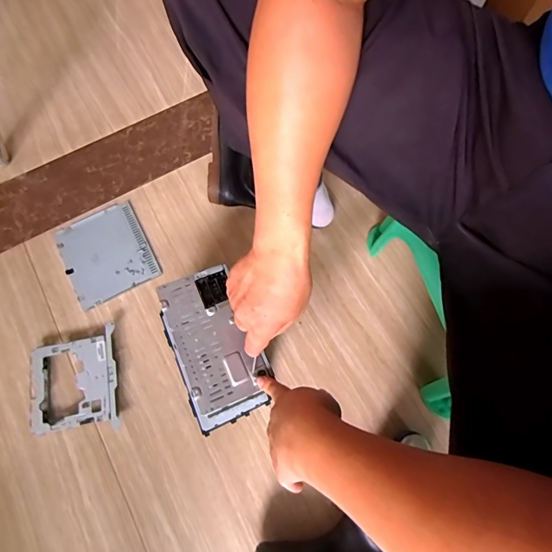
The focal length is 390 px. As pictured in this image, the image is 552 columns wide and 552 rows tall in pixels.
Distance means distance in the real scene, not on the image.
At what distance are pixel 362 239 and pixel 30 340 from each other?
0.642 metres

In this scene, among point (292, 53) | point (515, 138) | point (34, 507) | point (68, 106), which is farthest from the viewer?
point (68, 106)

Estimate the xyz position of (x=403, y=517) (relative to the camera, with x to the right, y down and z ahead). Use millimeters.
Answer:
(77, 145, 235)

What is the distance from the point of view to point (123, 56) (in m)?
0.914

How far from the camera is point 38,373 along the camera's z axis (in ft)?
2.184

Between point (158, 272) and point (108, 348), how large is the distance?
16.5 centimetres

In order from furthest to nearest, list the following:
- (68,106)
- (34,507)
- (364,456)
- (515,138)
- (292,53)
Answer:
(68,106) → (34,507) → (515,138) → (292,53) → (364,456)

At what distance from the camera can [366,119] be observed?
39.8 cm

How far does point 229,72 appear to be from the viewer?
0.401 m

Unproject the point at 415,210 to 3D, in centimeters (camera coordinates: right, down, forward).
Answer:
(15.3, -7.2, 42.8)

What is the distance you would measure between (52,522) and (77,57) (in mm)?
954

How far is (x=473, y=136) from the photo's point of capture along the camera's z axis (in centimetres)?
37.4

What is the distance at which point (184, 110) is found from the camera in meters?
0.867

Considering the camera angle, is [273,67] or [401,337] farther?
[401,337]

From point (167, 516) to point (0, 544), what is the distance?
0.859 feet

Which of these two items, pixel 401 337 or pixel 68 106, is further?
pixel 68 106

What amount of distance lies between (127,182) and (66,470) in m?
0.542

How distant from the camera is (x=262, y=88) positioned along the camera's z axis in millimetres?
324

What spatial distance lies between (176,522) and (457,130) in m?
0.677

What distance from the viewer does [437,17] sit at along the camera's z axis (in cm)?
36.6

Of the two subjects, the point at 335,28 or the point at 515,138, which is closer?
the point at 335,28

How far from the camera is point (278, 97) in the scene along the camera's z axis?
0.322 meters

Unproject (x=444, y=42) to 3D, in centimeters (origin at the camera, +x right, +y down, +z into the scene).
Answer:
(15.6, -21.6, 36.4)
